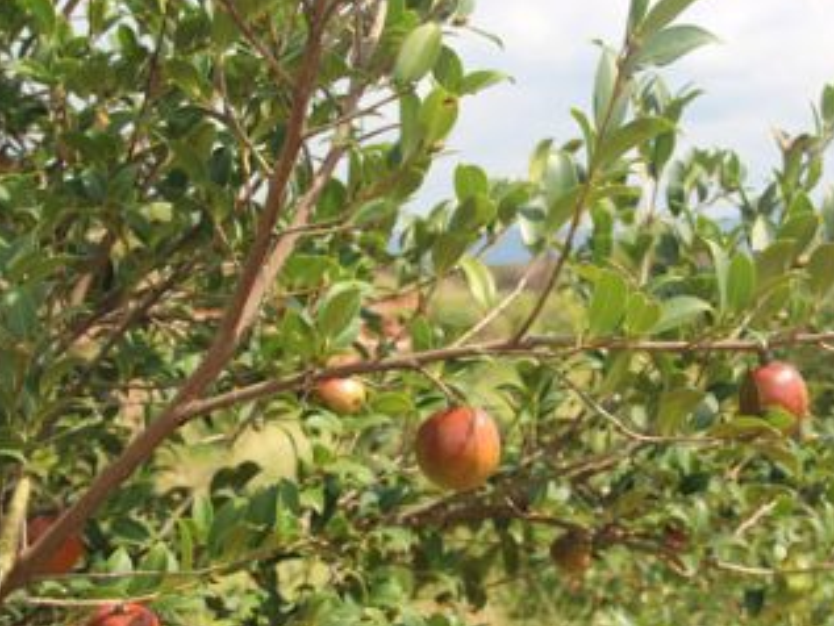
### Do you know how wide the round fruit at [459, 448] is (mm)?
42 millimetres

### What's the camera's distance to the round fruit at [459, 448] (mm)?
967 millimetres

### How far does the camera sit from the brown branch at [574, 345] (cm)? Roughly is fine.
87 centimetres

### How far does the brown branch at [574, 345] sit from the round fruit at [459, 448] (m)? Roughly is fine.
0.13 metres

